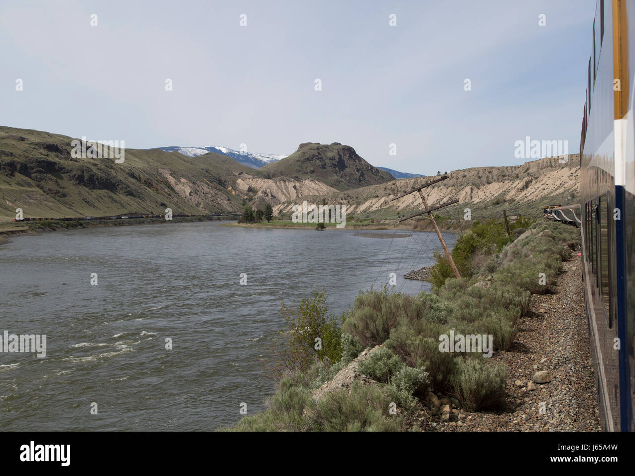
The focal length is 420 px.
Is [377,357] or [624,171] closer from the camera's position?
[624,171]

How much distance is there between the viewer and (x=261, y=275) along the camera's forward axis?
3279 cm

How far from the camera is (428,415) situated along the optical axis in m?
5.80

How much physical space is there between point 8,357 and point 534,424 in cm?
1727

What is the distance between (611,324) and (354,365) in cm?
464

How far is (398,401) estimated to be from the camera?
18.5 ft

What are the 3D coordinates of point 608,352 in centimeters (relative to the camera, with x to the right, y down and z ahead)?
(246, 97, 356)

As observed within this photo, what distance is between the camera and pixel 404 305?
9947 mm

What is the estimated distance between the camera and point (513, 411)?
5.77m

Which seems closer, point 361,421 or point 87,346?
point 361,421

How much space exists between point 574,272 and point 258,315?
13.5 meters

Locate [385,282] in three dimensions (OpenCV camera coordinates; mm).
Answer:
(4700, 3069, 28955)

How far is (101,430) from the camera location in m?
9.95

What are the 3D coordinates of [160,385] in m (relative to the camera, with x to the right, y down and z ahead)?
(-4.72, 4.43, 12.67)

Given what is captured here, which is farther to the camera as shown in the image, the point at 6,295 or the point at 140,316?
the point at 6,295

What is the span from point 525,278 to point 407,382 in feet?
29.1

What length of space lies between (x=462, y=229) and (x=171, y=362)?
57.2 m

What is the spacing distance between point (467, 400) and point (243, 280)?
25.3m

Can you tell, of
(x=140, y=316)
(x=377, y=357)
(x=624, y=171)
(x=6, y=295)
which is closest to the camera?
(x=624, y=171)

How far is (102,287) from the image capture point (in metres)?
27.9

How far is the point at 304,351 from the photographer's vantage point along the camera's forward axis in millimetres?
12580

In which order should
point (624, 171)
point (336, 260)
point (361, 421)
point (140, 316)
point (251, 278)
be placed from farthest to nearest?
point (336, 260), point (251, 278), point (140, 316), point (361, 421), point (624, 171)

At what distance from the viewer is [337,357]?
11202mm
